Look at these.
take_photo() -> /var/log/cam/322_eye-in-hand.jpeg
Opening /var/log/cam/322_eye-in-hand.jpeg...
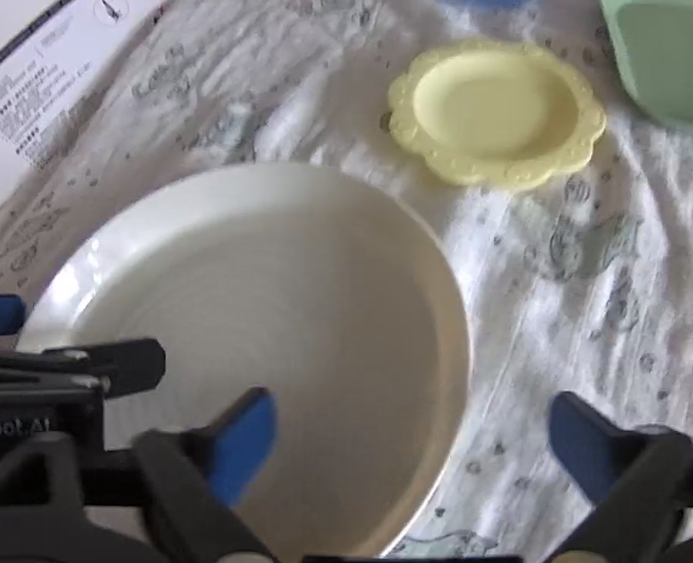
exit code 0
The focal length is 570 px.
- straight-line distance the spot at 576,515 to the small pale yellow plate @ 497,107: 7.1in.
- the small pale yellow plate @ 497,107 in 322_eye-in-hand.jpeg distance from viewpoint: 9.8in.
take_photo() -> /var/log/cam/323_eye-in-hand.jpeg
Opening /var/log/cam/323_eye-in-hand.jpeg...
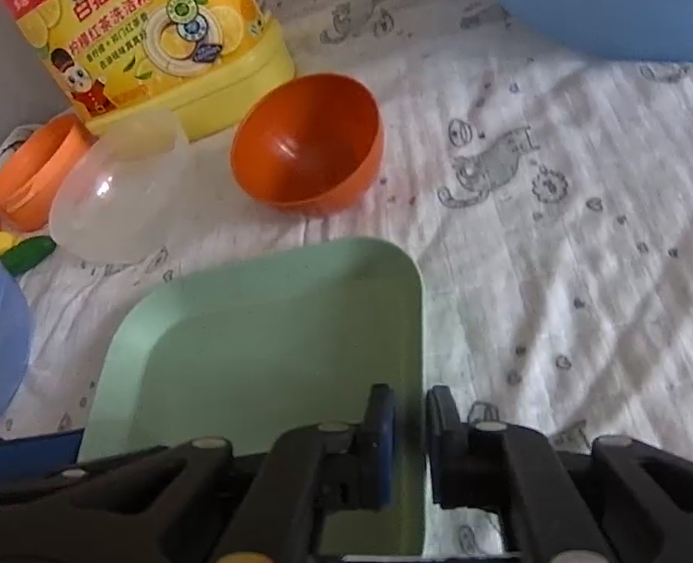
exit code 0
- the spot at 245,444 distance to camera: 6.8in.
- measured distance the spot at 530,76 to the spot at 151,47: 8.2in.
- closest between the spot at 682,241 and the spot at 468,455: The spot at 468,455.
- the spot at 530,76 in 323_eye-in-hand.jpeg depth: 9.5in.
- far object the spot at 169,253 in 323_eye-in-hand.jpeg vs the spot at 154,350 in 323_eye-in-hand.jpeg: The spot at 169,253 in 323_eye-in-hand.jpeg.
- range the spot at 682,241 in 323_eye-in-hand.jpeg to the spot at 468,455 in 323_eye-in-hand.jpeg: 4.7in.
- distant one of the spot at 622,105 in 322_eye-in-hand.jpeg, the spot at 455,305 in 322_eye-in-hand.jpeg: The spot at 622,105 in 322_eye-in-hand.jpeg.
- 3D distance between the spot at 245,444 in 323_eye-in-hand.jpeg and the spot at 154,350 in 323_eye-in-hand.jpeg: 2.4in.
